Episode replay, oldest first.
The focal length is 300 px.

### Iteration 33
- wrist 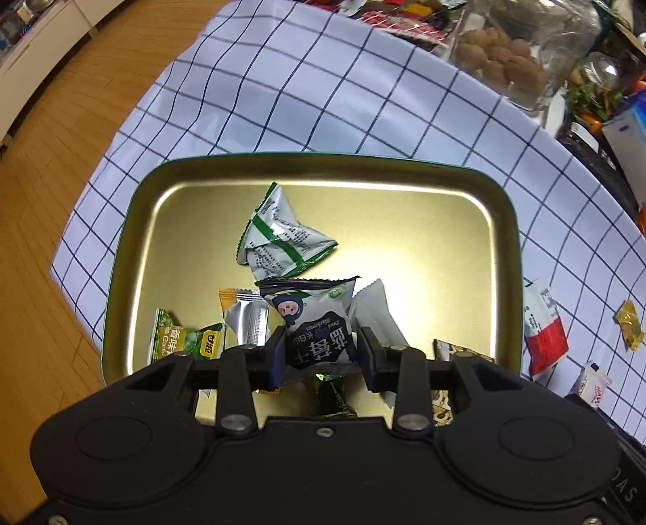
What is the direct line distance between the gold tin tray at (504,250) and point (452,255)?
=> 43 mm
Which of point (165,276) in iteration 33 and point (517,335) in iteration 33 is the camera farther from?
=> Point (165,276) in iteration 33
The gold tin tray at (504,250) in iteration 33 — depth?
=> 205 mm

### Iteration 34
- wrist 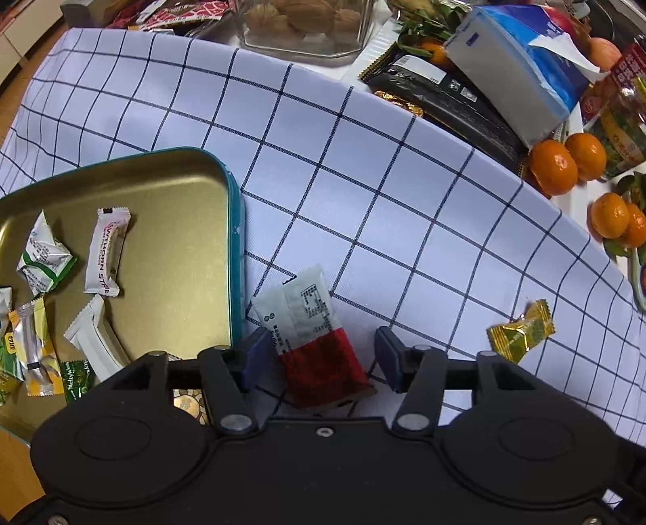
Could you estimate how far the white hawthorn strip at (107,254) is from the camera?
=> 161 mm
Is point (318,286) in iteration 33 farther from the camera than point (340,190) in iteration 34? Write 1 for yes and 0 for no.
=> 0
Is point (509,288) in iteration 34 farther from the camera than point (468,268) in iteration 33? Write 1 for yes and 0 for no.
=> 0
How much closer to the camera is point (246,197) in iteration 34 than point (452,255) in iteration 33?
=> 30 mm
